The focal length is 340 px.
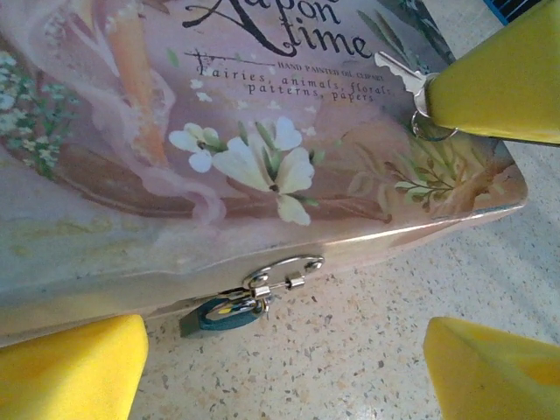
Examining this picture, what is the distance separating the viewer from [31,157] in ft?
0.200

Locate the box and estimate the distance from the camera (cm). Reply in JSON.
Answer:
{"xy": [262, 113], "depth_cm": 9.2}

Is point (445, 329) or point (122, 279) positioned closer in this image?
point (122, 279)

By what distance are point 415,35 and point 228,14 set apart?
0.312 feet

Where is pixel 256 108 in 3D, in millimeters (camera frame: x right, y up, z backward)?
(-6, 27, -92)

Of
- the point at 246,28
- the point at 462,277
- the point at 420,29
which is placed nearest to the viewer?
the point at 246,28

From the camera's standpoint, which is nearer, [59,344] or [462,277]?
[59,344]

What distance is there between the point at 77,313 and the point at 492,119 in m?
0.117

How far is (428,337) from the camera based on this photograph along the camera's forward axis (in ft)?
0.302

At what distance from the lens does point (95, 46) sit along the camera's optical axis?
3.03 inches

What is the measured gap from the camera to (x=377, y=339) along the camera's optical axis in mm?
179

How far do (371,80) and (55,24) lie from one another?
9.5 cm

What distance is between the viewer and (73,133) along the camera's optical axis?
2.61 inches

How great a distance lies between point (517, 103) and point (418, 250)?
5.63 inches

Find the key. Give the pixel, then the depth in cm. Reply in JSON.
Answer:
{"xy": [398, 69], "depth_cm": 13.3}

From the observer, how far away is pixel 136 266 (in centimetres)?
6.1

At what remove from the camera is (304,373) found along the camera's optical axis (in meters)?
0.154

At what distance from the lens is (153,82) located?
0.080 meters

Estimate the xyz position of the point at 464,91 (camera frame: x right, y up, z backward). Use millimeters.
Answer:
(55, 36, -101)
